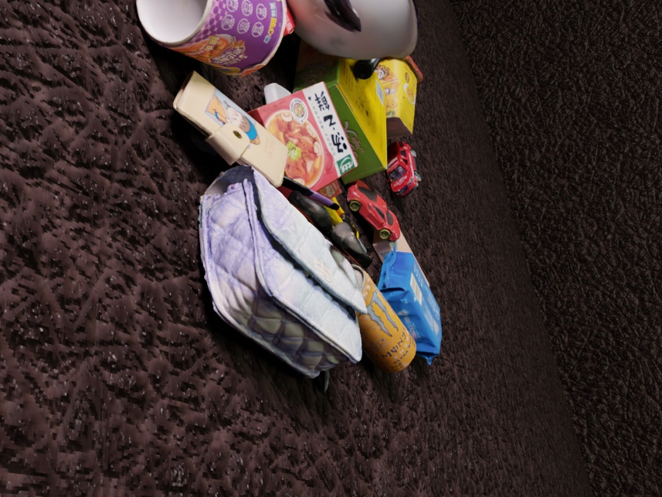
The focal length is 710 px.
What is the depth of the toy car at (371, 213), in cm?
100.2
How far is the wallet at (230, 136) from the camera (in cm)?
63.7
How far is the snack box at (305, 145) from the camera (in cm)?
75.9
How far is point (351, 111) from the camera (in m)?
0.967
